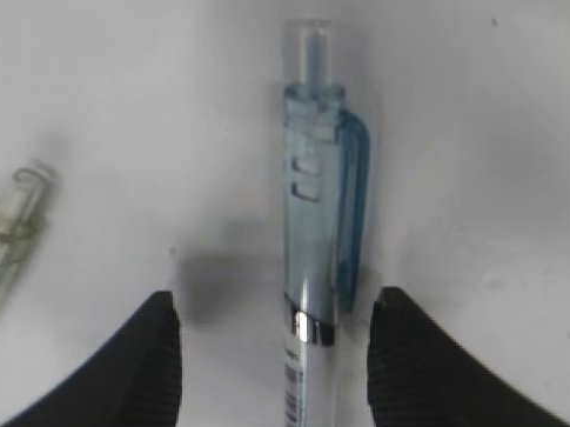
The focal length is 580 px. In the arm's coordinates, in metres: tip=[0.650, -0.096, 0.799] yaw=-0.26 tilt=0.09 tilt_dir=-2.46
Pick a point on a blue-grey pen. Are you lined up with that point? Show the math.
Blue-grey pen: at (326, 137)
Going straight down, the gripper lands at: (272, 295)
Gap right in the picture ≈ 0.010 m
Gap up in the picture ≈ 0.039 m
Picture right, in the arm's axes = (cos(yaw), sin(yaw)) = (cos(-0.26), sin(-0.26)) = (0.966, -0.257)
Picture up, in the arm's axes = (-sin(yaw), cos(yaw)) = (0.257, 0.966)
Move = gap right × picture right + gap up × picture up = 0.010 × (0.966, -0.257) + 0.039 × (0.257, 0.966) = (0.020, 0.035) m
New position = tip + move = (0.650, -0.096) + (0.020, 0.035) = (0.670, -0.061) m
Length of the move = √(0.020² + 0.035²) = 0.040 m
Lined up (within 0.02 m)? 0.040 ≥ 0.02, so no
